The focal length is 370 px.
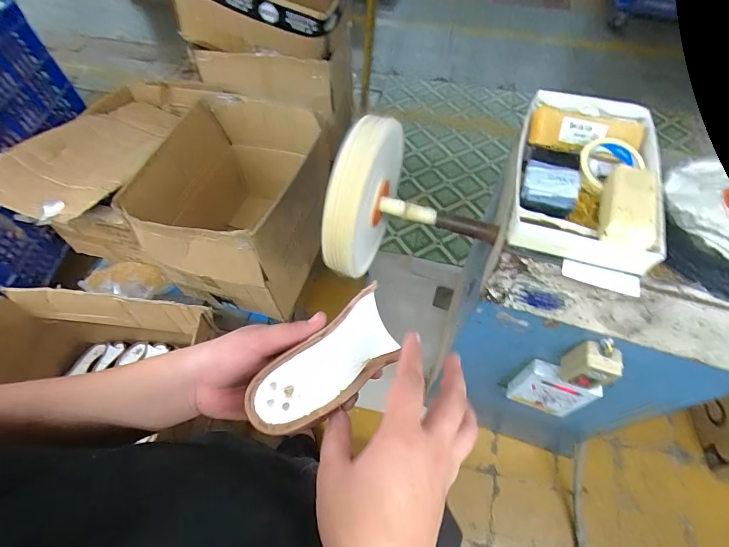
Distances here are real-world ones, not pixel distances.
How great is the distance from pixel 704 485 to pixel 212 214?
1830 millimetres

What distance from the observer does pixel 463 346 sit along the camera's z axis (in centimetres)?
87.8

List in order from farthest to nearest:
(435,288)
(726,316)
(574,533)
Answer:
(435,288), (574,533), (726,316)

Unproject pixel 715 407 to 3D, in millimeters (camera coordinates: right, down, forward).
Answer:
(1151, 439, 1211)

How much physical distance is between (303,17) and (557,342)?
1.087m

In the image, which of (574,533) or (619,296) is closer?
(619,296)

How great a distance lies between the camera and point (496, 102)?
2.514 meters

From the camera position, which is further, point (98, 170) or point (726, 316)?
point (98, 170)

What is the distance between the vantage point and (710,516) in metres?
1.165

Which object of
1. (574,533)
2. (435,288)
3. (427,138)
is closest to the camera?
(574,533)

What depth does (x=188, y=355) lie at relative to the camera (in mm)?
357

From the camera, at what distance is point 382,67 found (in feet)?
8.265

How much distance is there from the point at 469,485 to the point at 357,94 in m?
2.437

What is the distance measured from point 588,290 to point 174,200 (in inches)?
41.07

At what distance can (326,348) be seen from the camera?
0.357 m

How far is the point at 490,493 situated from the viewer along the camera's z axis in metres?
1.228

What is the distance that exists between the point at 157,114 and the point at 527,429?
1711 millimetres

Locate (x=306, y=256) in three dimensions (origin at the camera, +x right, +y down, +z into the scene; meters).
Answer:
(-0.197, -0.056, 1.278)

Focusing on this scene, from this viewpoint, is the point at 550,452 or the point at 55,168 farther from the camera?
the point at 550,452

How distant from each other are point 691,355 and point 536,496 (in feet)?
2.847

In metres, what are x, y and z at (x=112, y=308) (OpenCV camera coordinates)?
(-0.721, 0.100, 1.074)

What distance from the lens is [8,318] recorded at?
108.9 centimetres

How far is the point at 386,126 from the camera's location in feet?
1.966
